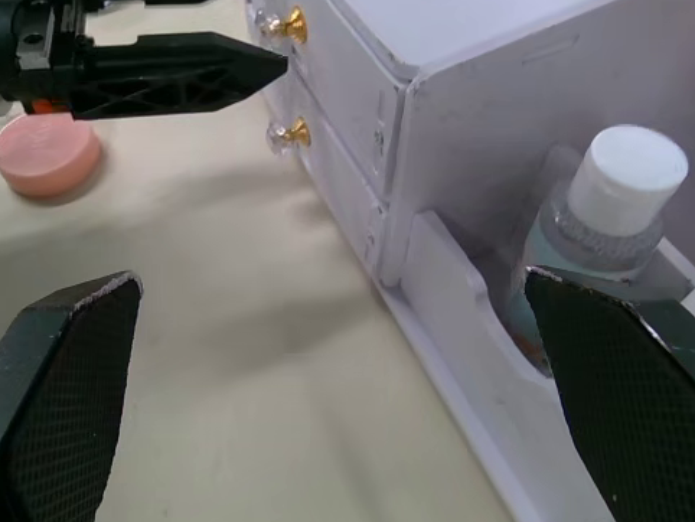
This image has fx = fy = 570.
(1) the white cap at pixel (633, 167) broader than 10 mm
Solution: yes
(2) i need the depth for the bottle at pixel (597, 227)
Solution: 146 mm
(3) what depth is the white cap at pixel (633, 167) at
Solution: 135 mm
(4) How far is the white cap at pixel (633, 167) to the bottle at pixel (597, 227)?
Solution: 18 mm
